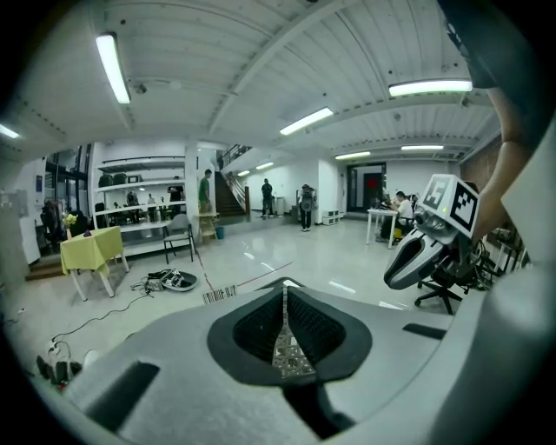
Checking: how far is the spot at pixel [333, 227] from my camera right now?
4.23 m
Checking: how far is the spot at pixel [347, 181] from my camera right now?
5.45 m
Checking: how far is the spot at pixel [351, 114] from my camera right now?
2.02 m
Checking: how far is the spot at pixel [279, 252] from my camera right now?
2.38 m
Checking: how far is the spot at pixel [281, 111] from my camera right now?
2.26 m
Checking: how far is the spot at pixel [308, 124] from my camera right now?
2.67 m
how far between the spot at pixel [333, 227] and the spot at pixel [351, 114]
3.22 m
